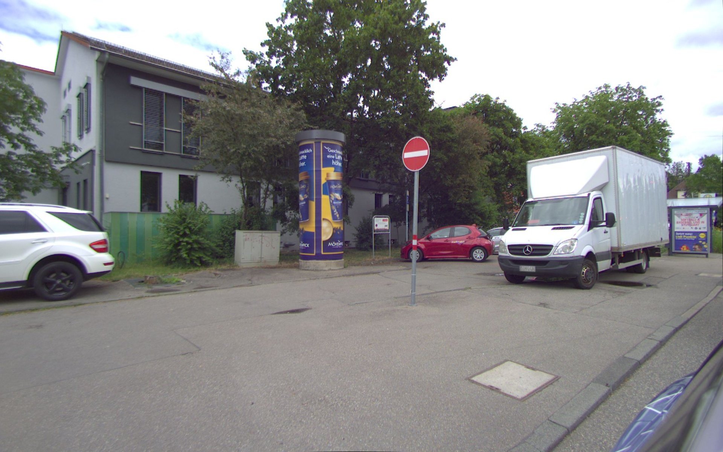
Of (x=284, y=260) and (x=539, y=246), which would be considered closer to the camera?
(x=539, y=246)

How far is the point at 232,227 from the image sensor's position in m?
14.0

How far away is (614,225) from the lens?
9.52 m

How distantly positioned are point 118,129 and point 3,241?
924 centimetres

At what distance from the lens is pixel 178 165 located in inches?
633

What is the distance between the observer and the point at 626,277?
10242mm

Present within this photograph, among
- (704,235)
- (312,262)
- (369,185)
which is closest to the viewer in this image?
(312,262)

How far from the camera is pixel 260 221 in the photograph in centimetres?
1422

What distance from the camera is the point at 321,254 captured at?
1144 cm

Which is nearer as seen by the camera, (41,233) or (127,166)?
(41,233)

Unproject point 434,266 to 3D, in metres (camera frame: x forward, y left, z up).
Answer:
(13.13, -2.74, -1.53)

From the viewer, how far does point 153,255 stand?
1288cm

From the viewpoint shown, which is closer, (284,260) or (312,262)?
(312,262)

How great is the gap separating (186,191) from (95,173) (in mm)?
6991

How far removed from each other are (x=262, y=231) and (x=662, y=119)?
48.4 meters

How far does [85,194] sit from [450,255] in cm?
1502

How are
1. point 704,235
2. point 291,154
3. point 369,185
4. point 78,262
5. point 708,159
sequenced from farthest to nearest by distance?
1. point 708,159
2. point 369,185
3. point 704,235
4. point 291,154
5. point 78,262

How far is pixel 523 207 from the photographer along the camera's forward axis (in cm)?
1031

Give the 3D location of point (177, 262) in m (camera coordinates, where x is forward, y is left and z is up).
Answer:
(11.52, 5.52, -1.21)

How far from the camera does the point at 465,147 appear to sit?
17.9 m

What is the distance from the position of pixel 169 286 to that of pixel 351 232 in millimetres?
15360

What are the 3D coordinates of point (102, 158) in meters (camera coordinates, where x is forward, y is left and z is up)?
(14.13, 9.62, 2.29)

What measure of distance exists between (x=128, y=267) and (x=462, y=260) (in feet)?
38.0
